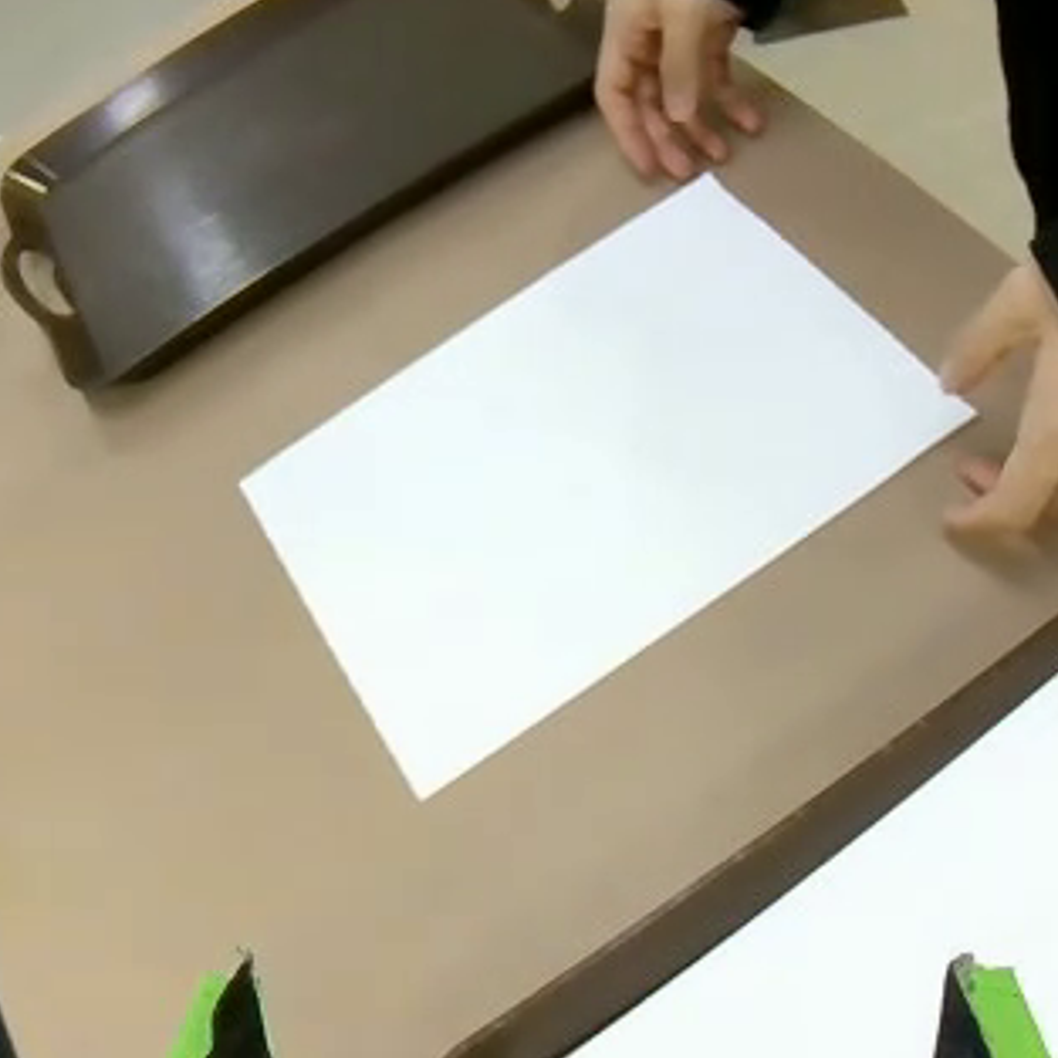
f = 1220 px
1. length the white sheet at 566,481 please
Somewhere around 294 mm.
